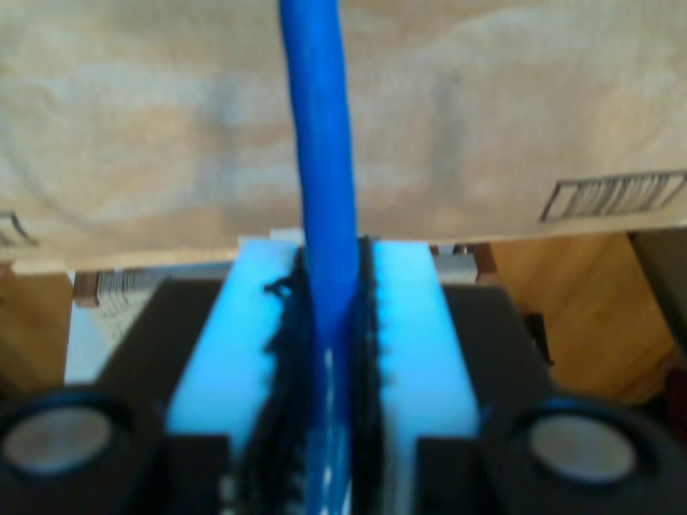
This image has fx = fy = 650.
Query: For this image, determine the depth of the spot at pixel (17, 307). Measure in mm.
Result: 2000
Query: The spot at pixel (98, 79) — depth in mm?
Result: 276
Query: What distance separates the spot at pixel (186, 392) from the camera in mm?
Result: 71
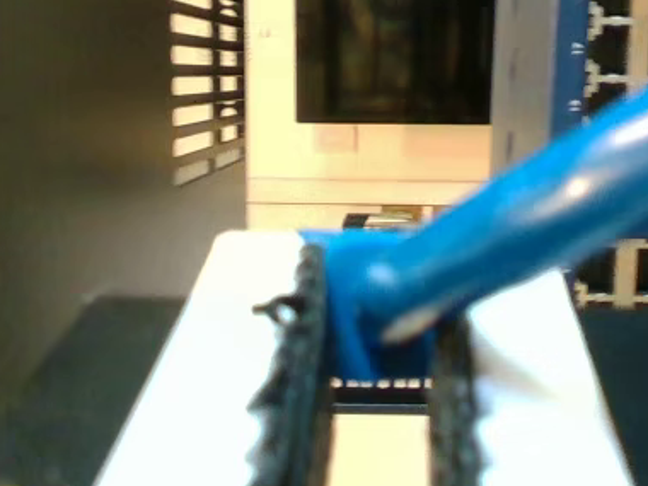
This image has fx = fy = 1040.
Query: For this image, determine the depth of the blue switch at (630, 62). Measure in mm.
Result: 260
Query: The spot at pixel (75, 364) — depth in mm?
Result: 86
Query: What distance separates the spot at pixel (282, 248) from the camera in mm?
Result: 107
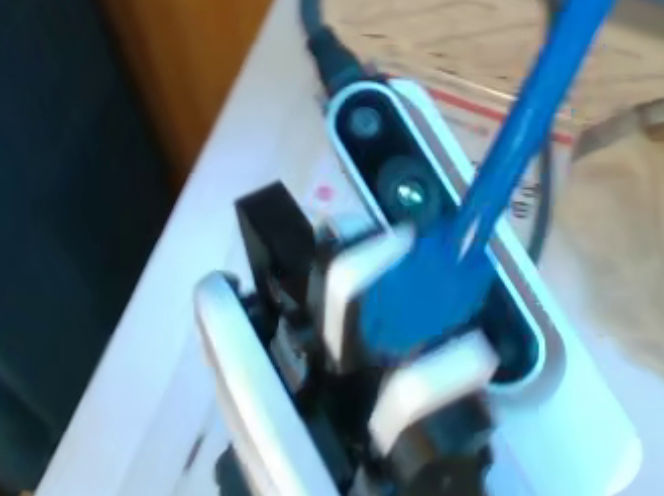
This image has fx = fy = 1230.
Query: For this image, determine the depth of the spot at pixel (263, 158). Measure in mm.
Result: 1665
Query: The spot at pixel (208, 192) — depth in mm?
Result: 1647
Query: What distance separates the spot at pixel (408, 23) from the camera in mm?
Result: 1534
